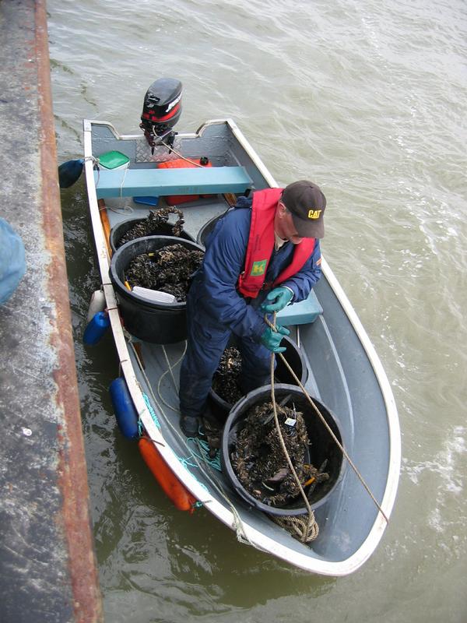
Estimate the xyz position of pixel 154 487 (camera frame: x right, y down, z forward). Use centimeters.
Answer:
(-62, 137, 374)

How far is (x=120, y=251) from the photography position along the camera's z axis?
4020mm

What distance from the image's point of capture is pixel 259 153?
303 inches

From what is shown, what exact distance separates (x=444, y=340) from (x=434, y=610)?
2.91m

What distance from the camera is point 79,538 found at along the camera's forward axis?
2.03m

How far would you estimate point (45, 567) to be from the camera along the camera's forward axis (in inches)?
74.9

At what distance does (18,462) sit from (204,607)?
1900 millimetres

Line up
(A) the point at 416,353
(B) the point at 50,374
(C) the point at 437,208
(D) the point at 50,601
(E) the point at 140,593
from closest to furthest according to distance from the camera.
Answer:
(D) the point at 50,601 < (B) the point at 50,374 < (E) the point at 140,593 < (A) the point at 416,353 < (C) the point at 437,208

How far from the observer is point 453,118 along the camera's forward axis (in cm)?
947

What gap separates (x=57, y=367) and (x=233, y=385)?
5.55ft

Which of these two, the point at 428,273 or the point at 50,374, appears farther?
the point at 428,273

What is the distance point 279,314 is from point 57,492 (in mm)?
2444

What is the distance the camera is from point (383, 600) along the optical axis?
3.50 m

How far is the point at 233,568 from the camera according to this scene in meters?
3.43

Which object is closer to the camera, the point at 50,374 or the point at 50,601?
the point at 50,601

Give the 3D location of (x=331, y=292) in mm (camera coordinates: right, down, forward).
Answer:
(849, -166, 4148)

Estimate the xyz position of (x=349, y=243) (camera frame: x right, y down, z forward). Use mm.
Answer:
(1570, -925, 6484)

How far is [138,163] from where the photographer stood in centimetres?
577

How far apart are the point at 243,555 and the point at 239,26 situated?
11.0 meters

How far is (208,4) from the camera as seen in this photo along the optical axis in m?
11.0

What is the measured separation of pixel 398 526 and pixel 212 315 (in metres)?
2.44

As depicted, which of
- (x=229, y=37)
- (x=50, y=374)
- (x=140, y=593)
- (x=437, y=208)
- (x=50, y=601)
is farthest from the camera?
(x=229, y=37)

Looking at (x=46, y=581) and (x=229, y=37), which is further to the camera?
(x=229, y=37)
